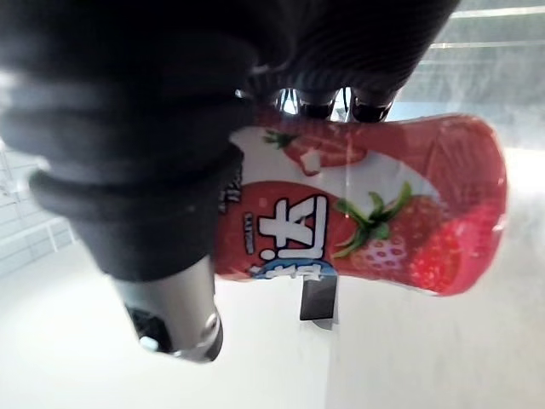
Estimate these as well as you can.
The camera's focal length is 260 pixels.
In terms of distance to the camera, between the spot at (334,267) and the spot at (188,323) the larger belongs to the spot at (334,267).
Between the spot at (334,267) and the spot at (302,120), the distance is 54mm.
Of the spot at (484,276) and the spot at (459,242), the one in front from the camera's view is the spot at (459,242).
Taking depth into account, the spot at (484,276) and the spot at (459,242) are 320mm apart.
The picture puts the spot at (302,120) at a depth of 88mm.
The camera depth at the spot at (378,85) is 82mm.
The camera's distance to the spot at (380,225) comes out to 88mm.
